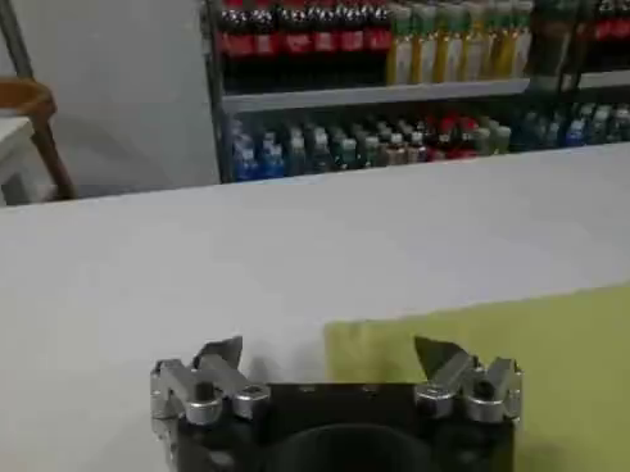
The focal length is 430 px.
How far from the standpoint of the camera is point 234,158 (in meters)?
1.245

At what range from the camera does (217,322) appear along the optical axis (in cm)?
25.9

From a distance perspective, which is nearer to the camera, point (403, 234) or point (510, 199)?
point (403, 234)

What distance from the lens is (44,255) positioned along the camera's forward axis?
0.329 metres

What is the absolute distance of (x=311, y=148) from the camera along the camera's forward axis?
122.6 centimetres

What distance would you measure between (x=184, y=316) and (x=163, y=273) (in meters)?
0.053

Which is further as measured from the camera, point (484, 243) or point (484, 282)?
point (484, 243)

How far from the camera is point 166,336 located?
250 mm

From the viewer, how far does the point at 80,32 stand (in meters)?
1.423

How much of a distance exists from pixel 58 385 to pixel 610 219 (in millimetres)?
427

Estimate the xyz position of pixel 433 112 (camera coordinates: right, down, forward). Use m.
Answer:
(0.380, -0.399, 1.377)

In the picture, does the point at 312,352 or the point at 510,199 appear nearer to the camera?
the point at 312,352

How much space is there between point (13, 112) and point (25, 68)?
517mm

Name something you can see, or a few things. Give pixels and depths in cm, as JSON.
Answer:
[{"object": "T-shirt", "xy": [535, 366], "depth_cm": 22.5}]

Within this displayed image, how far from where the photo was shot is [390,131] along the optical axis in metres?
1.301

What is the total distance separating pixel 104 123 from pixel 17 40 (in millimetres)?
360

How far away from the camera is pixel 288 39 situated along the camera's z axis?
1068 mm

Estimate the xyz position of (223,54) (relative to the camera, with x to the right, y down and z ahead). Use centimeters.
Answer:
(-23.7, -47.1, 109.6)
